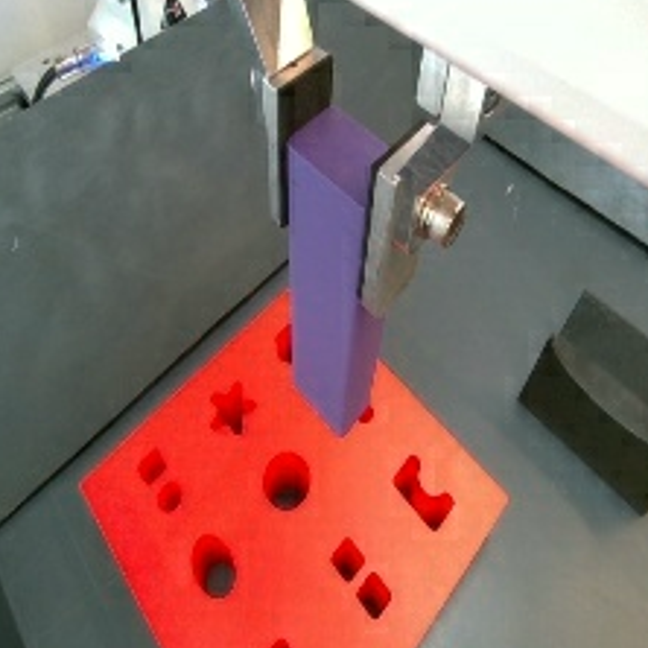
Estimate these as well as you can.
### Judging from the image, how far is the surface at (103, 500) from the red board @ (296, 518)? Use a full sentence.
A string stretched from the surface at (103, 500) to the red board @ (296, 518) would measure 0.14 metres.

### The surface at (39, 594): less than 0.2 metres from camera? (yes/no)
no

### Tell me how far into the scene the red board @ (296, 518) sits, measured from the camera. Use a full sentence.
The camera is separated from the red board @ (296, 518) by 0.33 metres.

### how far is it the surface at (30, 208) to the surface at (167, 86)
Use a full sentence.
The surface at (167, 86) lies at a distance from the surface at (30, 208) of about 0.15 metres.

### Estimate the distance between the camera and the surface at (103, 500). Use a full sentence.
Relative to the camera, the surface at (103, 500) sits at a depth of 0.33 metres.

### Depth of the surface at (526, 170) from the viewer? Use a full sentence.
The distance between the lens and the surface at (526, 170) is 0.59 metres.

